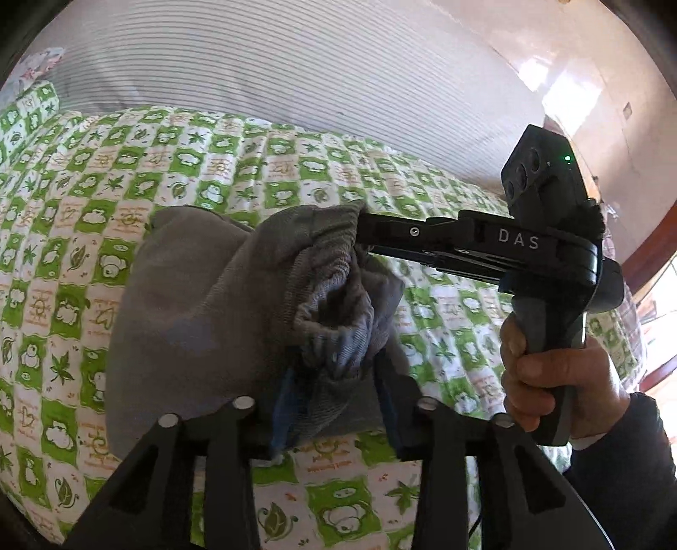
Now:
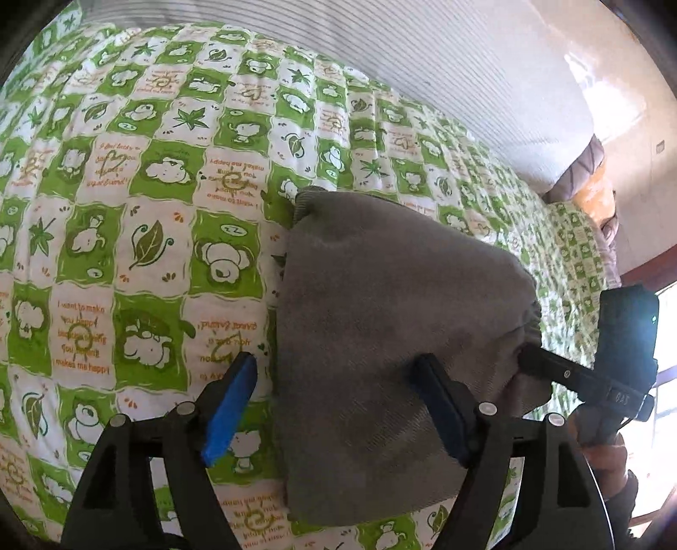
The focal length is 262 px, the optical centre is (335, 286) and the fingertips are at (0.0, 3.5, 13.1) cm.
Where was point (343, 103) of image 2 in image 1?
[233, 149]
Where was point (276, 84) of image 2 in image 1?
[175, 148]
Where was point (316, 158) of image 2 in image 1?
[194, 196]
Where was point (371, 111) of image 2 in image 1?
[258, 150]
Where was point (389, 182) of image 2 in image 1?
[256, 202]
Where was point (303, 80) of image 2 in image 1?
[198, 140]
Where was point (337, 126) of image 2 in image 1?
[221, 169]
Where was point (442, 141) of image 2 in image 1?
[334, 158]
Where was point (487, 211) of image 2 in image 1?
[381, 209]
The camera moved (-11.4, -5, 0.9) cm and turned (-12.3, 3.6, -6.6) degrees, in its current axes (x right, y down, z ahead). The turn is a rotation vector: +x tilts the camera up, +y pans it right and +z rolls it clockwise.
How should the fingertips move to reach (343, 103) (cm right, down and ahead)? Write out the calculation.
Same point in image 1: (233, 149)
Lens distortion: too large to triangulate
Depth by eye: about 19.2 cm
Right of the camera: about 0.7 cm
Down from the camera: about -16.4 cm
Offset = (right, down, depth) - fingertips = (0.7, -16.4, 19.2) - (0.0, 3.5, 13.1) = (0.7, -19.9, 6.1) cm
Would closing now pinch that exact spot? no
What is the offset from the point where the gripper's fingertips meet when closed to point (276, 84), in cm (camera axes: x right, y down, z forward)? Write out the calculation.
Same point in image 1: (175, 148)
Lens distortion: too large to triangulate
Depth by eye: about 15.2 cm
Right of the camera: about -4.5 cm
Down from the camera: about -15.4 cm
Offset = (right, down, depth) - fingertips = (-4.5, -15.4, 15.2) - (0.0, 3.5, 13.1) = (-4.5, -18.9, 2.1) cm
Would closing now pinch that exact spot? no
